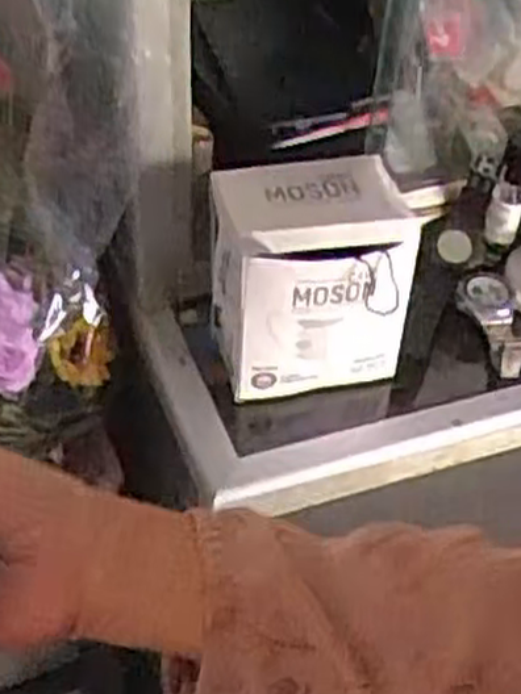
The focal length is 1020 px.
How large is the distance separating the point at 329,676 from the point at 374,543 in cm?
5.9

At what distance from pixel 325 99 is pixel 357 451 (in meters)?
0.418

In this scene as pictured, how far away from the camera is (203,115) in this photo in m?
0.800

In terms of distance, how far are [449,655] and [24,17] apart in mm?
533

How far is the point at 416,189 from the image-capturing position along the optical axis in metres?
0.834

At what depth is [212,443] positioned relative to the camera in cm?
72.0

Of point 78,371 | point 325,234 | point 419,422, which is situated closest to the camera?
point 325,234

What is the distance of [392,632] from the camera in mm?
403

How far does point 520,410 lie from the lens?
0.761m

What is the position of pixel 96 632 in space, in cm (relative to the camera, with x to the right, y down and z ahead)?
(-6.2, 10.8, 38.3)

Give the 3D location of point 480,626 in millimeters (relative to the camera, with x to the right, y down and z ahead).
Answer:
(90, 114, 409)

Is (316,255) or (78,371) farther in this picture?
(78,371)

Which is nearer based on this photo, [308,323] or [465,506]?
[308,323]

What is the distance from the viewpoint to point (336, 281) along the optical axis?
67.2 centimetres

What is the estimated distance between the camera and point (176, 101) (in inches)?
26.66

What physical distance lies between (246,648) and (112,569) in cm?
6.1

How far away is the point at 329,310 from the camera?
69.2 centimetres

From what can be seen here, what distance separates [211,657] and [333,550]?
0.223 ft

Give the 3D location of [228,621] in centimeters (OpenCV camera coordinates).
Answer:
(-1.2, 10.5, 38.8)

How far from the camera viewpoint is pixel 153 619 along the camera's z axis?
1.261 ft

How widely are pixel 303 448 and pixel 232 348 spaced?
0.089 m

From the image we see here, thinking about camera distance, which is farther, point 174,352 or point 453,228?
point 453,228

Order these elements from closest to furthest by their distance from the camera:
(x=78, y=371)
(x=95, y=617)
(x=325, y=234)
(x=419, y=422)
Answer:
(x=95, y=617)
(x=325, y=234)
(x=419, y=422)
(x=78, y=371)
